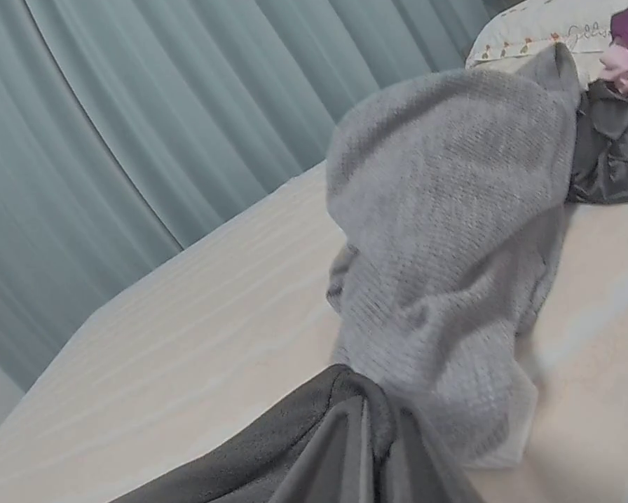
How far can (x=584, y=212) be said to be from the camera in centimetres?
19.6

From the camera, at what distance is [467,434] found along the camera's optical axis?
110mm

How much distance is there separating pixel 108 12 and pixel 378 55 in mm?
1041

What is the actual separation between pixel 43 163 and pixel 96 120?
1.163 ft

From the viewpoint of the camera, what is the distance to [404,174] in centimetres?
17.8

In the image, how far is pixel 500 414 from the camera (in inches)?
4.27

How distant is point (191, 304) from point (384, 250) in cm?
47.9

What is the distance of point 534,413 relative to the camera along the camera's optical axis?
0.126 metres

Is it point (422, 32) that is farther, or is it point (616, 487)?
point (422, 32)

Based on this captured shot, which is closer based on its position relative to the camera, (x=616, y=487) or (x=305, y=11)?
(x=616, y=487)

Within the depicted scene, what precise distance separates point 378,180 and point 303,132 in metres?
1.177

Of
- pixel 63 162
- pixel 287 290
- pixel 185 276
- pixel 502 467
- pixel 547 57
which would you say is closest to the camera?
pixel 502 467

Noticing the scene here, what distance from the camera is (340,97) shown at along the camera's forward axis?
1241 mm

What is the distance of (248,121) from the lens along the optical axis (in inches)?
50.37

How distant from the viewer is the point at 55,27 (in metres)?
1.133

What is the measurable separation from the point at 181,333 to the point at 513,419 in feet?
1.448

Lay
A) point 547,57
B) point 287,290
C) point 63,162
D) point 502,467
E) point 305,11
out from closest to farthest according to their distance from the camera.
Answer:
point 502,467, point 547,57, point 287,290, point 305,11, point 63,162

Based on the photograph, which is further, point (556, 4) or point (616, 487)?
point (556, 4)

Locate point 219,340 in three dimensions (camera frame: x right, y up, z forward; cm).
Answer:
(-10.1, -9.5, 38.5)

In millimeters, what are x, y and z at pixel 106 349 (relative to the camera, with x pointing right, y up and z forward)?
(-415, -198, 682)

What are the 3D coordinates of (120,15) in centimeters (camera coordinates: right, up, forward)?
(-75.1, 84.9, 112.3)

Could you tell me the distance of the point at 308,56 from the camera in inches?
46.65

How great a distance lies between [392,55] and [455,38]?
283 millimetres
